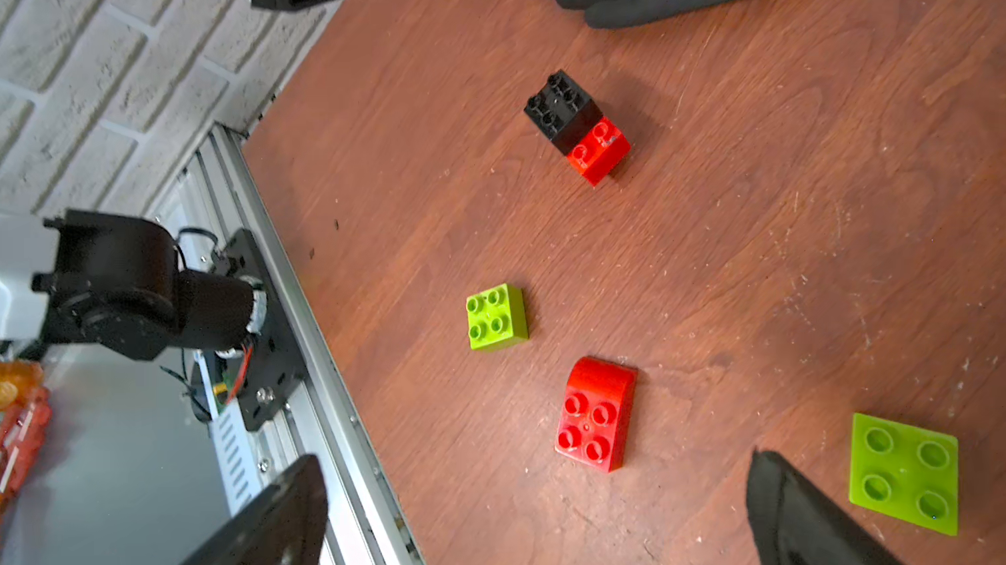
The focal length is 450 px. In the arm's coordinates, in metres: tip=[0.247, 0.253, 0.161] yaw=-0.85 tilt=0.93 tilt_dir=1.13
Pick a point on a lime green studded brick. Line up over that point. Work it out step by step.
Lime green studded brick: at (903, 458)
Where the gripper would land: (686, 439)
Offset right in the picture ≈ 0.083 m
Offset up in the picture ≈ -0.002 m
Picture right, in the arm's axes = (cos(yaw), sin(yaw)) = (cos(-0.85), sin(-0.85)) = (0.660, -0.751)
Picture up, in the arm's axes = (-sin(yaw), cos(yaw)) = (0.751, 0.660)
Move = offset right × picture right + offset up × picture up = 0.083 × (0.660, -0.751) + (-0.002) × (0.751, 0.660) = (0.053, -0.064) m
Goal = tip + move = (0.247, 0.253) + (0.053, -0.064) = (0.300, 0.189) m
Distance to move = √(0.053² + (-0.064)²) = 0.083 m
Lined up before the move (within 0.02 m)? 0.083 ≥ 0.02, so no
